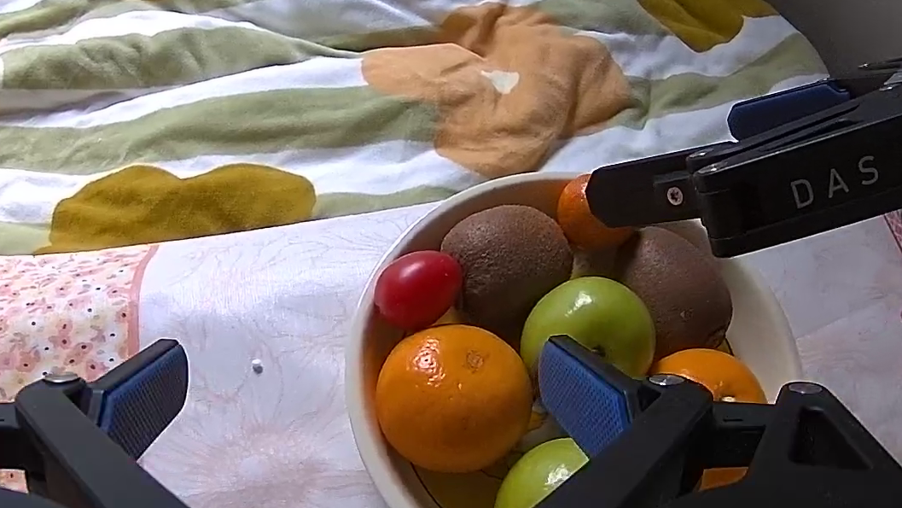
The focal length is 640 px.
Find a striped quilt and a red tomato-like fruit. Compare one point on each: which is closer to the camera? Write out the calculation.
Striped quilt: at (380, 25), depth ≈ 71.4 cm
Red tomato-like fruit: at (422, 283), depth ≈ 24.8 cm
Depths: 24.8 < 71.4
Closer: red tomato-like fruit
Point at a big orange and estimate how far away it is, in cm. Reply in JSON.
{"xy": [456, 394], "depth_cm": 21.6}
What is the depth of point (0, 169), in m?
0.622
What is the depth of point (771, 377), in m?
0.236
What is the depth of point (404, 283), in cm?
24.8
